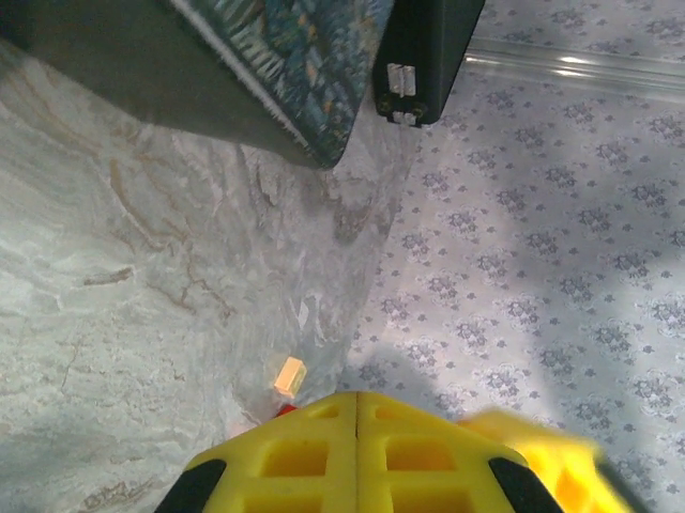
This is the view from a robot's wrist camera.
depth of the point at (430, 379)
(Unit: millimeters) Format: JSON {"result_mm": 664}
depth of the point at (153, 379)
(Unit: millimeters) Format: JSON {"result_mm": 224}
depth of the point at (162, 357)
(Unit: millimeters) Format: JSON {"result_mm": 225}
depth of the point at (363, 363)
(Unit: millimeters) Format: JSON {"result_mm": 693}
